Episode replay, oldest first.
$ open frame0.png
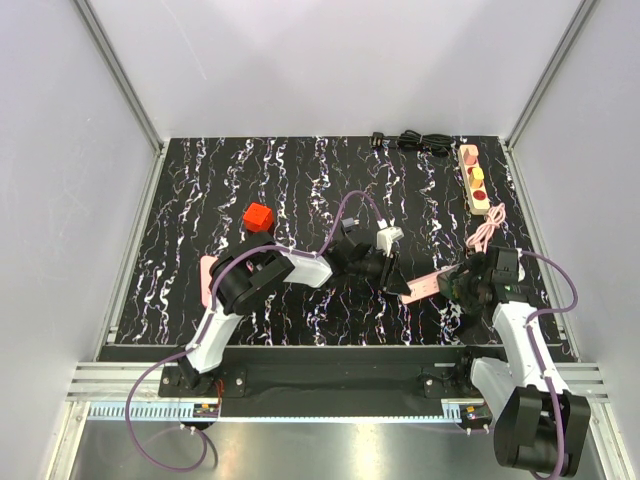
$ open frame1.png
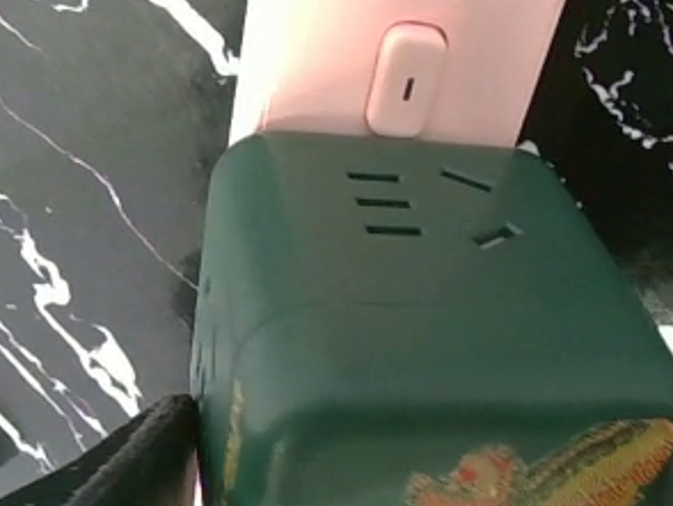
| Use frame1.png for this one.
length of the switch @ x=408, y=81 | 16mm |
